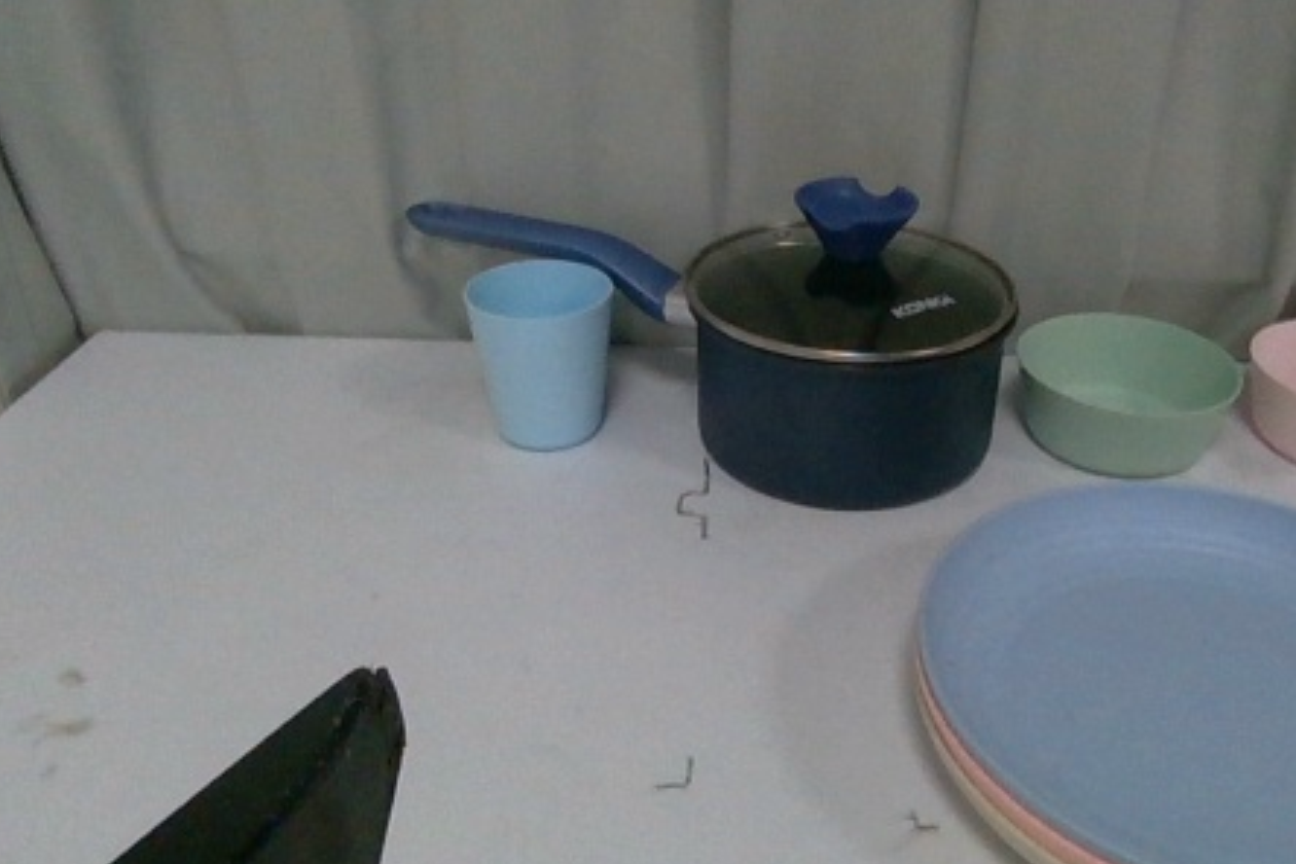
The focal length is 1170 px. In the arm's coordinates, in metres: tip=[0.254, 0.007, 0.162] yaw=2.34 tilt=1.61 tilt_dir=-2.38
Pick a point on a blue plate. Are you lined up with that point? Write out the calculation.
Blue plate: pixel (1230, 684)
Where the gripper would land if lowered straight down: below the image
Gap right in the image ≈ 0.193 m
Gap up in the image ≈ 0.280 m
Image right, in the arm's axes = (cos(yaw), sin(yaw)) = (cos(2.34), sin(2.34)) = (-0.696, 0.718)
Image up, in the arm's axes = (-sin(yaw), cos(yaw)) = (-0.718, -0.696)
Move = gap right × image right + gap up × image up = 0.193 × (-0.696, 0.718) + 0.280 × (-0.718, -0.696) = (-0.335, -0.056) m
New position = tip + move = (0.254, 0.007) + (-0.335, -0.056) = (-0.081, -0.049) m
Length of the move = √((-0.335)² + (-0.056)²) = 0.340 m
Lined up (within 0.02 m)? 0.340 ≥ 0.02, so no
